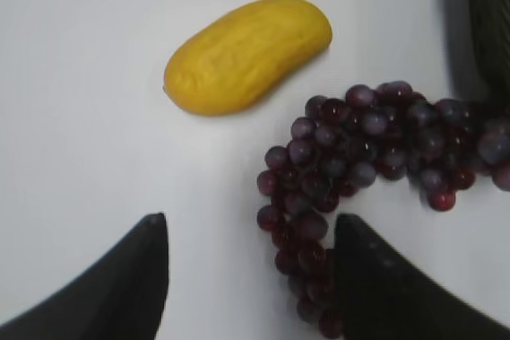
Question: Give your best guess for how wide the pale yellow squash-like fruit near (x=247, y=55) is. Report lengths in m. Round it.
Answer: Approximately 0.06 metres

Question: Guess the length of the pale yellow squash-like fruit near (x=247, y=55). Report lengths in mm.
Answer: Approximately 115 millimetres

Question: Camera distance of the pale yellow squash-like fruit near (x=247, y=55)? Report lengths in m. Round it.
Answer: Approximately 0.29 metres

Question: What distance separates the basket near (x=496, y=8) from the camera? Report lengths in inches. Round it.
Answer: Approximately 11 inches

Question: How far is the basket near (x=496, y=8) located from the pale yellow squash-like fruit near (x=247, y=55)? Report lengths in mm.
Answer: Approximately 152 millimetres

